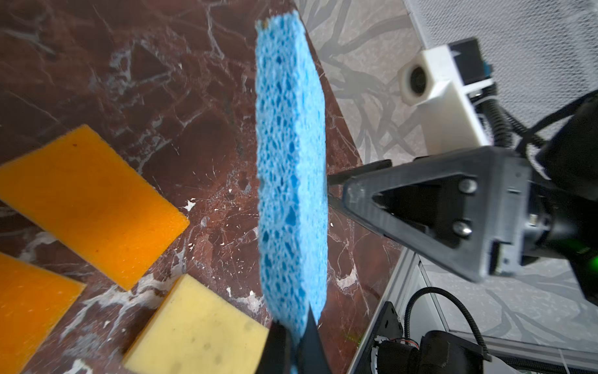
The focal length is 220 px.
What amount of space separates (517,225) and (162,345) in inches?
10.18

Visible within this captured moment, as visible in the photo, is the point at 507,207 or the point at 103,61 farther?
the point at 103,61

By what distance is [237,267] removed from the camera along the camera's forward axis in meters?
0.26

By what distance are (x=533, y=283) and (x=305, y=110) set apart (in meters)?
0.68

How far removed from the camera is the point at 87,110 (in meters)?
0.20

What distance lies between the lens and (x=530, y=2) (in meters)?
0.35

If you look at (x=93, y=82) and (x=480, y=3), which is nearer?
(x=93, y=82)

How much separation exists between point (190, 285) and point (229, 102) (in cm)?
22.4

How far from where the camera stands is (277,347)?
0.217 feet

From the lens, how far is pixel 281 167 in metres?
0.07

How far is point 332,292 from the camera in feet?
1.17

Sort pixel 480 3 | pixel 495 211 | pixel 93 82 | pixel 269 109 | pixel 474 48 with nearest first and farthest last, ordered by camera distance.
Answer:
pixel 269 109, pixel 495 211, pixel 474 48, pixel 93 82, pixel 480 3

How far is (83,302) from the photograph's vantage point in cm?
16.9

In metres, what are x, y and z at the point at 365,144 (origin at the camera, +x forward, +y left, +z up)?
(0.591, -0.177, 0.108)

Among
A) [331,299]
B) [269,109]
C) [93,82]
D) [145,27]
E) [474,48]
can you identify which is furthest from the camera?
[331,299]

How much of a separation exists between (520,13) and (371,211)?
48.5cm

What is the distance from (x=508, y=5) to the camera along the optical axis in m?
0.36

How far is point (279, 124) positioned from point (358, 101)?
555mm

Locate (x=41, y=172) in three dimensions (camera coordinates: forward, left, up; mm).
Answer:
(155, 186, 10)

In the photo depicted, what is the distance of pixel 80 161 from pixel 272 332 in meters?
0.20

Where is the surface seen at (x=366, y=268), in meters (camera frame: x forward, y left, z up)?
(0.439, -0.134, -0.151)

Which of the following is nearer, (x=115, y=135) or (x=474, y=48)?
(x=474, y=48)

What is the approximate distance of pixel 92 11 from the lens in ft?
0.71
